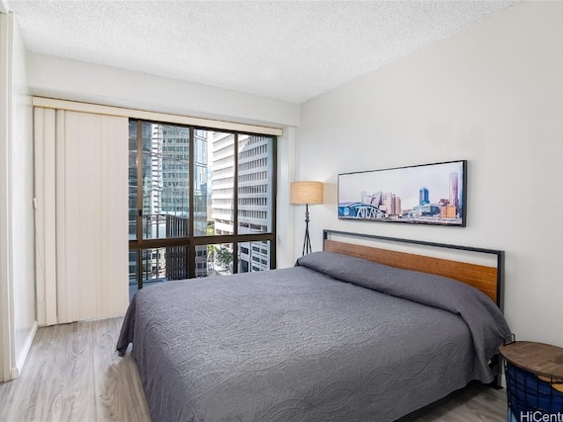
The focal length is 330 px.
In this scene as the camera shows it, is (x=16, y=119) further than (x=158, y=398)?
Yes

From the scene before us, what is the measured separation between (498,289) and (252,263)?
3.06 m

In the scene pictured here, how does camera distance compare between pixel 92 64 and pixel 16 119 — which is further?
pixel 92 64

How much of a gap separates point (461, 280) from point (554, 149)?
102 centimetres

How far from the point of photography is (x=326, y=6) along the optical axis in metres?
2.19

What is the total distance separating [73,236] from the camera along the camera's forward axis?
131 inches

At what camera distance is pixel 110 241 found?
11.4ft

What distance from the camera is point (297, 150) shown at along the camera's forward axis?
438 centimetres

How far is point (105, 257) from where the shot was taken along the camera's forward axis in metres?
3.45

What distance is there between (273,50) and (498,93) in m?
1.75

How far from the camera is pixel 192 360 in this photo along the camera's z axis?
1436mm

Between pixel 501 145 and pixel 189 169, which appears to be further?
pixel 189 169

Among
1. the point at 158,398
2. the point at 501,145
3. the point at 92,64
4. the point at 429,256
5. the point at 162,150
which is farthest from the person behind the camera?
the point at 162,150

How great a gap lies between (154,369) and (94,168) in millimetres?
2474

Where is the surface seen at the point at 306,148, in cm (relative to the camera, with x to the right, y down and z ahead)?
(32, -80, 419)

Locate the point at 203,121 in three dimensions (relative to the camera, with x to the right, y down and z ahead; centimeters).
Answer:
(-93, -107, 391)

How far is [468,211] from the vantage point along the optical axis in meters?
2.39

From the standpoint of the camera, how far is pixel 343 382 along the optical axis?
1.43 meters

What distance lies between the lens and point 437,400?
1.77 metres

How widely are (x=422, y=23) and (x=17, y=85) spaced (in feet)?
9.82

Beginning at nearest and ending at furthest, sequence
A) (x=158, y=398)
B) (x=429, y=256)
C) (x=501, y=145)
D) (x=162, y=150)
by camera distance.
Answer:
1. (x=158, y=398)
2. (x=501, y=145)
3. (x=429, y=256)
4. (x=162, y=150)

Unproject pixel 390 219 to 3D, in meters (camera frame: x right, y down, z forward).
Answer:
(0.99, 0.08, 2.95)

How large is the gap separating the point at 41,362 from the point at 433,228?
3211 millimetres
